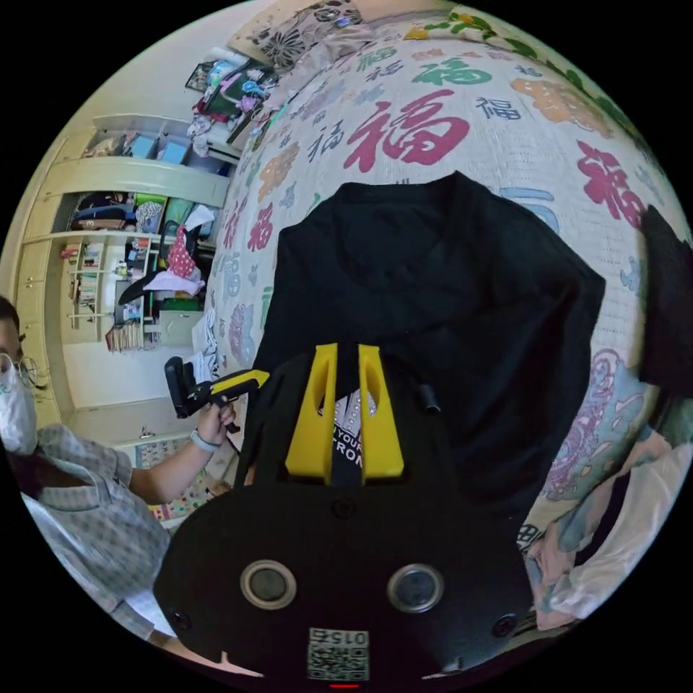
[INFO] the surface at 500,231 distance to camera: 119 mm
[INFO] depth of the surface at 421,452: 62 mm
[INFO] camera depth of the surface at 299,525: 40 mm
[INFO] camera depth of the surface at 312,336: 276 mm
